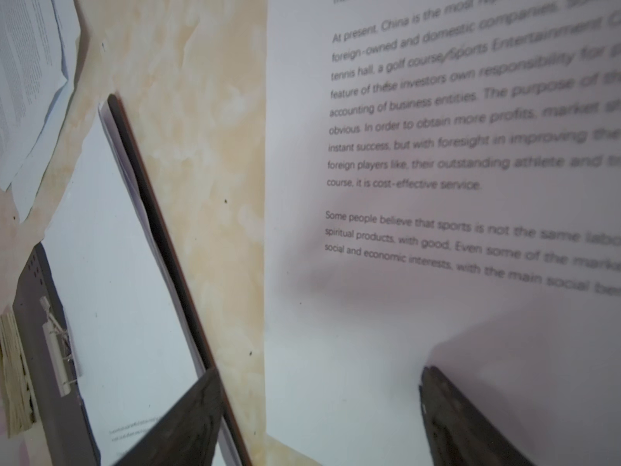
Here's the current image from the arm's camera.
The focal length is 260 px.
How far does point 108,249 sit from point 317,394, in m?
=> 0.202 meters
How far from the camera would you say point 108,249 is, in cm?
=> 21.8 centimeters
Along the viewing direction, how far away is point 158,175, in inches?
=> 6.9 inches
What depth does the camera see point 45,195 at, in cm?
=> 30.6 centimeters
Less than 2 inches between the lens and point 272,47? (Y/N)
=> N
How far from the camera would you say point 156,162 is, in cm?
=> 17.6 centimeters
